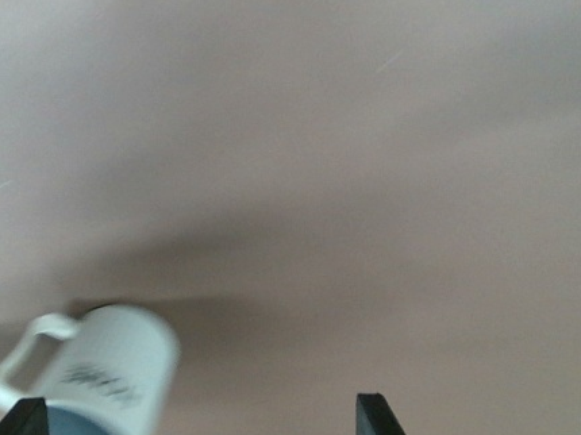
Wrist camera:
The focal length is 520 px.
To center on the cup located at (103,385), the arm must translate left.
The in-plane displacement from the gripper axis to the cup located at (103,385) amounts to 73mm left and 67mm down.
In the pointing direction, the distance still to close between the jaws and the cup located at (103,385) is 158mm.
